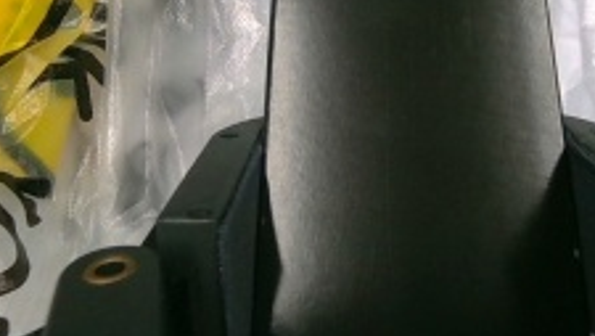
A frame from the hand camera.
If I'm looking through this camera, how far away is the spot at pixel (482, 112), in millimetres?
Answer: 90
quick q: the spot at pixel (220, 281) farther from cam than the spot at pixel (321, 6)? True or false?
Answer: false
Is distance camera to the spot at pixel (9, 294) smaller than 300 millimeters? True or false?
Answer: true
Quick check: how far is the spot at pixel (294, 33) from the spot at pixel (321, 6), in millimetres?
Answer: 7
If I'm looking through this camera, how far away is the spot at pixel (408, 72), in millimetres?
Answer: 93
